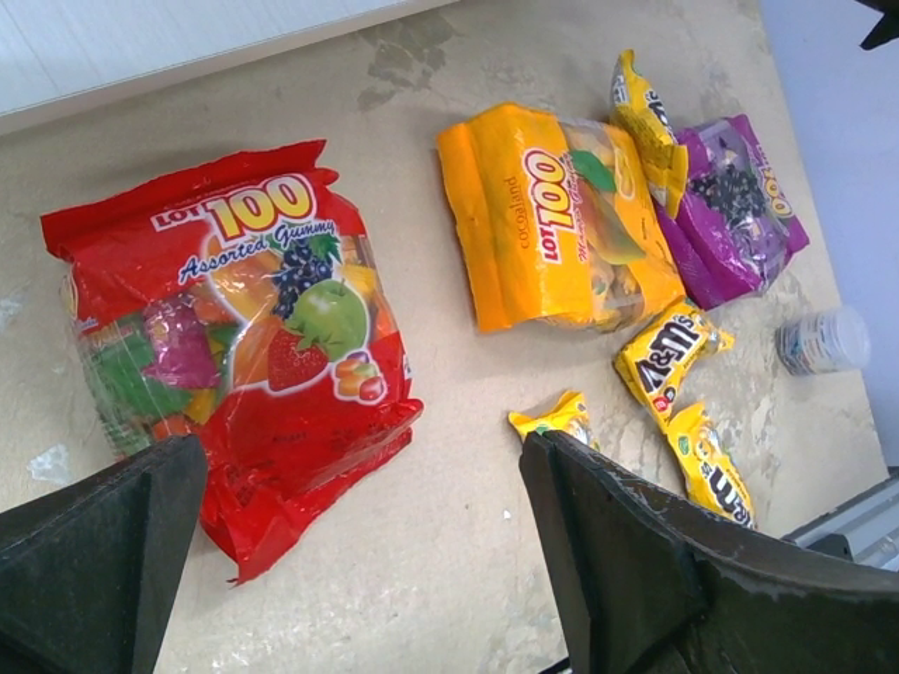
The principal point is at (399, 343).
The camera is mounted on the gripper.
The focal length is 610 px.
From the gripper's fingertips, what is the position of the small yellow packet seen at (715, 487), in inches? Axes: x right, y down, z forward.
[9.7, 3.3, 11.9]
